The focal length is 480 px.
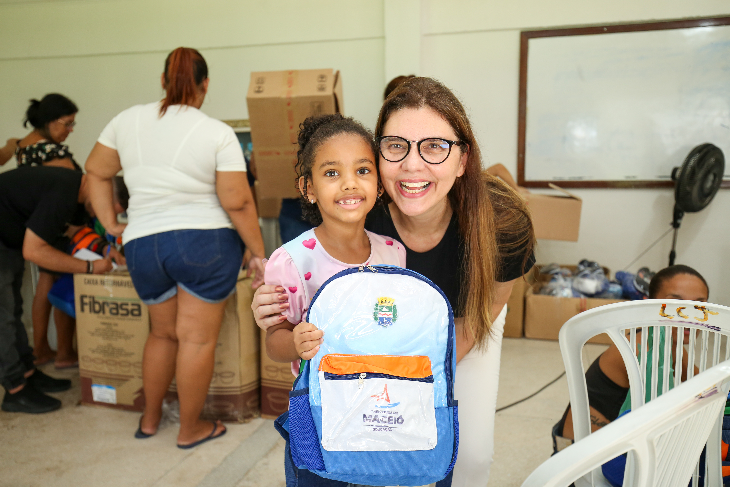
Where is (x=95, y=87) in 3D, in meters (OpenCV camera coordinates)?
(-2.38, -1.38, 4.24)

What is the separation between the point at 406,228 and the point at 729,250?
11.4ft

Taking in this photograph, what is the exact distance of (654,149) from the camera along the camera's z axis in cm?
363

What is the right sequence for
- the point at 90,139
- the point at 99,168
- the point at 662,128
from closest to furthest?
1. the point at 99,168
2. the point at 662,128
3. the point at 90,139

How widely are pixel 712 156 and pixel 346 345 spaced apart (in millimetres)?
3394

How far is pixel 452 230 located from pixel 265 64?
3.17 meters

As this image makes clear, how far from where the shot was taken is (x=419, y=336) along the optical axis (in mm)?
1021

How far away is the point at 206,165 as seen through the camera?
194cm

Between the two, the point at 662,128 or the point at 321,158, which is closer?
the point at 321,158

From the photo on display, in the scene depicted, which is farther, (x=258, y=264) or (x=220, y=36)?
(x=220, y=36)

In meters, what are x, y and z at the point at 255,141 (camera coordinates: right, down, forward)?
(-0.58, -0.54, 2.52)

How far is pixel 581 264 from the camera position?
363cm

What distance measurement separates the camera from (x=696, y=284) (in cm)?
161

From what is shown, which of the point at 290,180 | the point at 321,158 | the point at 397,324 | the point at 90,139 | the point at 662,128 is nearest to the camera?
the point at 397,324

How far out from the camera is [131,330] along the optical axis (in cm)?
235

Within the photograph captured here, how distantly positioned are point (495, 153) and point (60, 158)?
305 centimetres

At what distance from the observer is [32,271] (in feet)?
11.3

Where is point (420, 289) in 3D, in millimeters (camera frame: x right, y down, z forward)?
(120, 100, 1044)

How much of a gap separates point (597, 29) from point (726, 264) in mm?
2037

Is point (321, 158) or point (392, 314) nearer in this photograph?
point (392, 314)

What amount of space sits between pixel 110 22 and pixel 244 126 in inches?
59.5

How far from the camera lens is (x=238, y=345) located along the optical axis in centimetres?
226

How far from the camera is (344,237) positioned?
1242 millimetres
